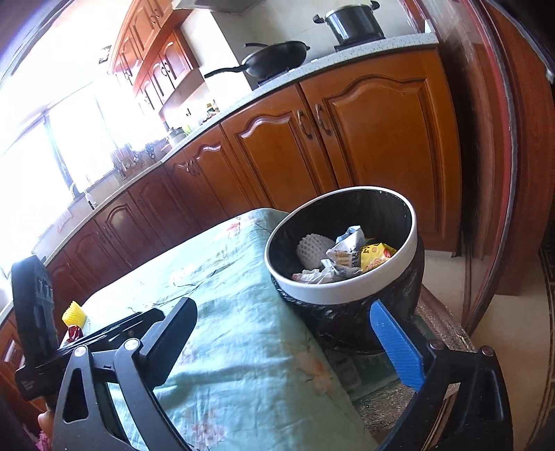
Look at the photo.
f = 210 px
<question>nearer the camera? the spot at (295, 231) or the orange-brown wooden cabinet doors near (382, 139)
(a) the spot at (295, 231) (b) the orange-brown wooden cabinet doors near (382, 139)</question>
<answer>a</answer>
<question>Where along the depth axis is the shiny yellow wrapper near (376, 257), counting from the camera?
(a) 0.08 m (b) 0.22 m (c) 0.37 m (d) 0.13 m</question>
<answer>b</answer>
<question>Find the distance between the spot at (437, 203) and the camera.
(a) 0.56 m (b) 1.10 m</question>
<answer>a</answer>
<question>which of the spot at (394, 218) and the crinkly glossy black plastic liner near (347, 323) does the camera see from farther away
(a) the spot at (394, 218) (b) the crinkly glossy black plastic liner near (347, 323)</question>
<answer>a</answer>
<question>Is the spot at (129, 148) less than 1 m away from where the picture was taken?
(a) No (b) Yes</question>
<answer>a</answer>
